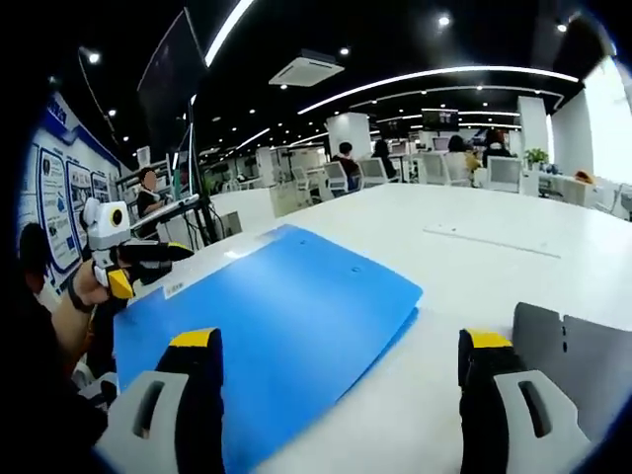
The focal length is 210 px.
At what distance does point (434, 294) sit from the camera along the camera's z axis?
22.4 cm

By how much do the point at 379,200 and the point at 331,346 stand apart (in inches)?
23.96

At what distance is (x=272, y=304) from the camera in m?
0.19

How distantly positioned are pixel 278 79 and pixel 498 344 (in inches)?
156.11

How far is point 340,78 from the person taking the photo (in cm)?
347.8

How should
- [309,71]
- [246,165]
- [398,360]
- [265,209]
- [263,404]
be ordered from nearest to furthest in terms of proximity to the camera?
[263,404] → [398,360] → [265,209] → [309,71] → [246,165]

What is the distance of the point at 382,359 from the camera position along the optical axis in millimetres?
157

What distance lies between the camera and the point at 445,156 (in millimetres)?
2344

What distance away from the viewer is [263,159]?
17.337ft

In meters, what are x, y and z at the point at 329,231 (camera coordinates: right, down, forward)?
(-0.018, -0.019, 0.481)

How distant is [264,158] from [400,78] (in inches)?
161.10

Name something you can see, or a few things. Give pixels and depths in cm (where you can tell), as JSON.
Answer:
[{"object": "grey folder", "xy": [577, 360]}, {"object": "white worktop", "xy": [475, 267], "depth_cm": 25.6}]

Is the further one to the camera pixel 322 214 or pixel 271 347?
pixel 322 214

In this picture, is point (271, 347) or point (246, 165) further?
point (246, 165)

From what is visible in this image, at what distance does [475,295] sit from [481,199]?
0.54 m

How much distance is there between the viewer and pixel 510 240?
0.988 feet

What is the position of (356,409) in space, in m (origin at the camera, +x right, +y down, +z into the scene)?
(0.014, 0.125, 0.116)

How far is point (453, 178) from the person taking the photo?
7.792 feet
